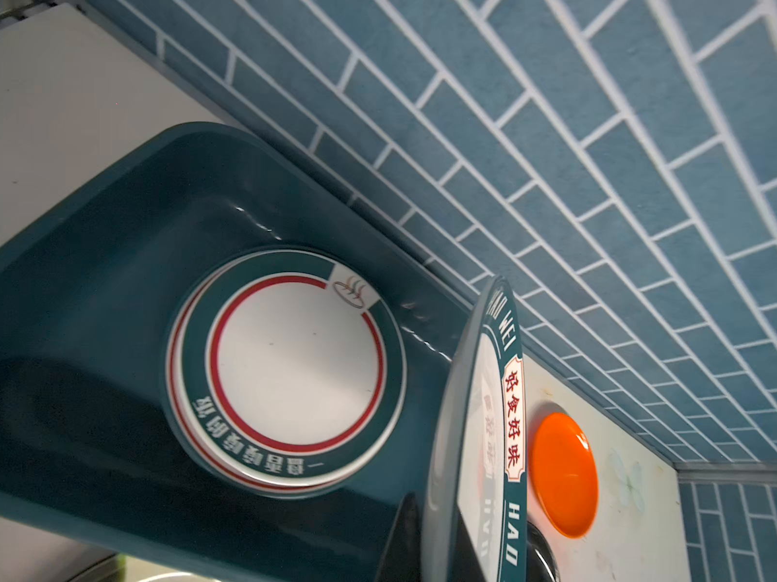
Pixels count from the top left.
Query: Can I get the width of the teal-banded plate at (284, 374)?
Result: 18.3 cm
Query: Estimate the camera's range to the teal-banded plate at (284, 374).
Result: 26.5 cm
